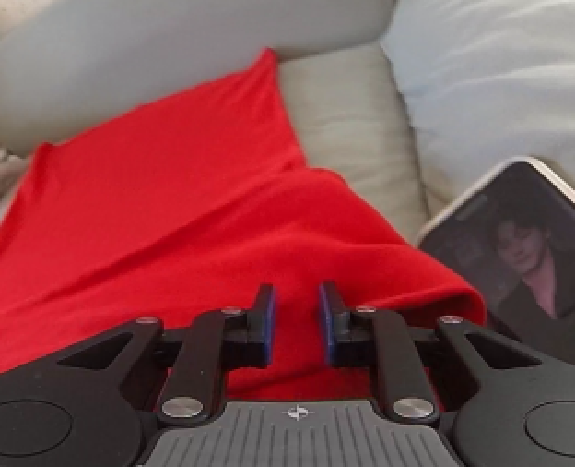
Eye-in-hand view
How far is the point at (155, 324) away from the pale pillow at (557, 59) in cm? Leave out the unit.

24.9

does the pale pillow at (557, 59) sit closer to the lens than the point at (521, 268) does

No.

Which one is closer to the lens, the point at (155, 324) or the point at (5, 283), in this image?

point at (155, 324)

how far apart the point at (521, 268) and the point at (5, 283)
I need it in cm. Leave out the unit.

37.3

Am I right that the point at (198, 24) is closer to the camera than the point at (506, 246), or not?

No.

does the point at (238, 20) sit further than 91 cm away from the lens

No.

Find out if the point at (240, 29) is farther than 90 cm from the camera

No.

